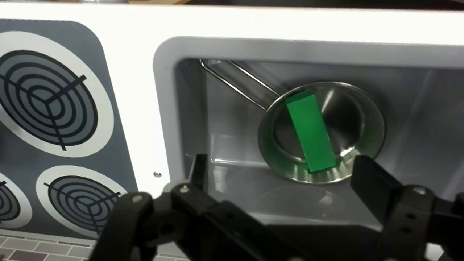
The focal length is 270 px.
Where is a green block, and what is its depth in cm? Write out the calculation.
Location: (311, 132)
Endpoints: (297, 136), (325, 126)
Size in the image = √((325 − 297)² + (136 − 126)²) = 30 px
True size ≈ 2.9 cm
Distance = focal length × true size / size in the image = 270 × 2.9 / 30 = 26.1 cm
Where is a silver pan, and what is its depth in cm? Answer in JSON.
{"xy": [346, 119], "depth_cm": 27.1}
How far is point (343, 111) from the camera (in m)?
0.267
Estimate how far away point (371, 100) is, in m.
0.240
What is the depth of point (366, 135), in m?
0.269
